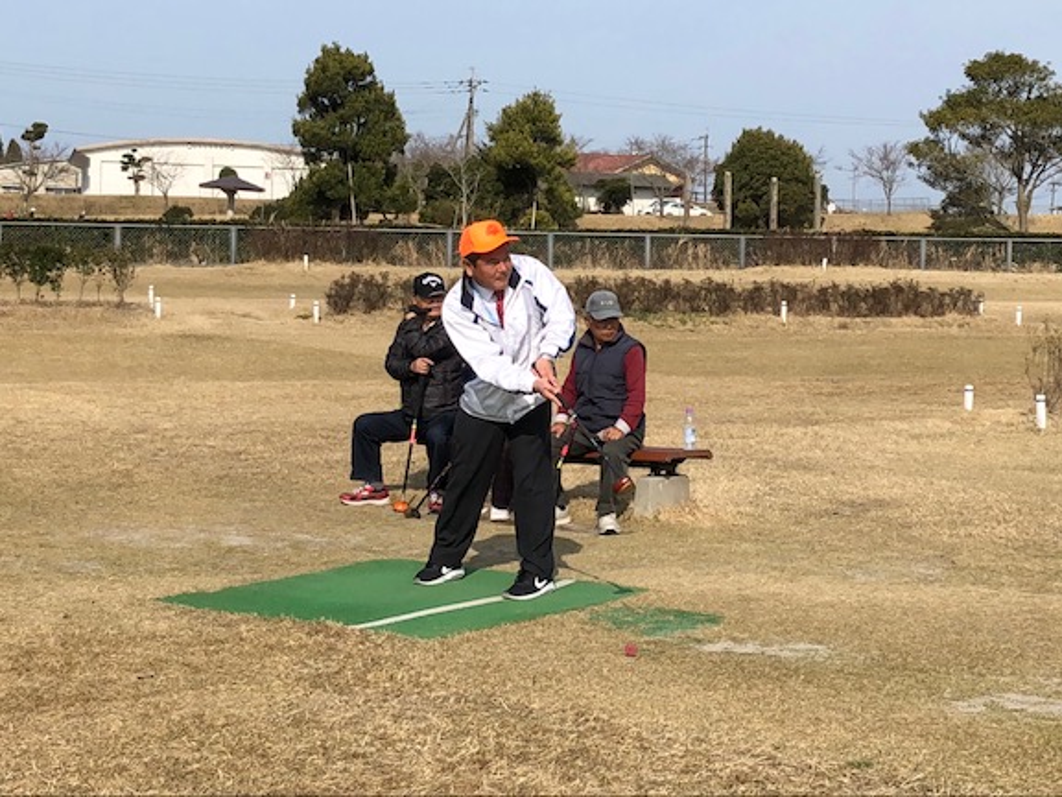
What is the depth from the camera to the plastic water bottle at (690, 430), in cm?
1152.7
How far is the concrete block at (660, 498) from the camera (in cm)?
1051.6
